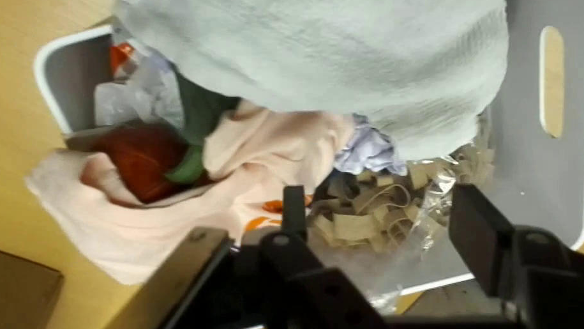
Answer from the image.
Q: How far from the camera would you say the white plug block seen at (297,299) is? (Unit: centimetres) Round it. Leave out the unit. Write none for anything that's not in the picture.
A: none
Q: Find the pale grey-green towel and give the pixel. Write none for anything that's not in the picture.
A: (315,25)
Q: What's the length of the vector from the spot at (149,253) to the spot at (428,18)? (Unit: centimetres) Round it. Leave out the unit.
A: 22
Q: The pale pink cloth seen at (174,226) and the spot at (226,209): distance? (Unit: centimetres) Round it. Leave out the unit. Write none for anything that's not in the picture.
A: 3
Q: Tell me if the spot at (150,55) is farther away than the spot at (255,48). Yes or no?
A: yes
